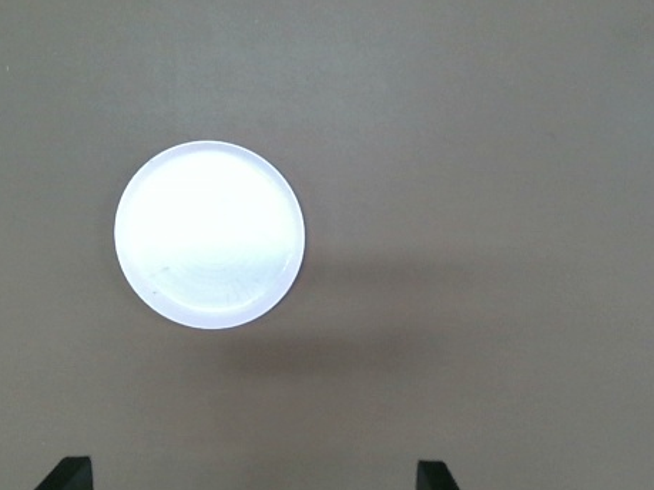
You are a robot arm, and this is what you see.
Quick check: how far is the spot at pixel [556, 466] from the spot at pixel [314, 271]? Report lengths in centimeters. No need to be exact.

34 cm

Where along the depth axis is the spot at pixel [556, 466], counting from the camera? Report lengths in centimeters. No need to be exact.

60 cm

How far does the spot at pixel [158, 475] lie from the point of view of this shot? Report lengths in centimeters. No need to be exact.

58 cm

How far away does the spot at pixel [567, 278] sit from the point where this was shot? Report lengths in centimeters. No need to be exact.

58 cm

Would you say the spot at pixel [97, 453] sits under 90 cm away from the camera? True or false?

true

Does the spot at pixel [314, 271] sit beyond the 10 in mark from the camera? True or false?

true

